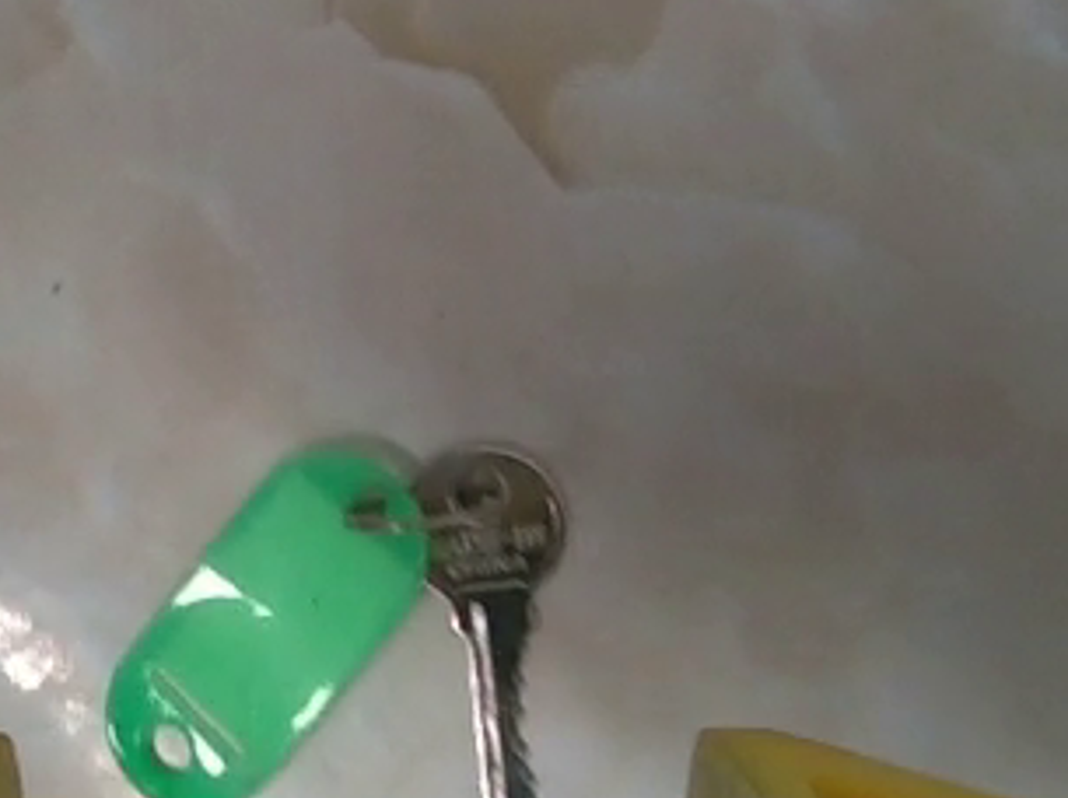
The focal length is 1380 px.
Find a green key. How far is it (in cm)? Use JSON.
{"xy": [295, 596], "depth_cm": 15.4}
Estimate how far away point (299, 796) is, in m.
0.16
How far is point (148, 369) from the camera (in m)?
0.17
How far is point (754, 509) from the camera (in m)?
0.15
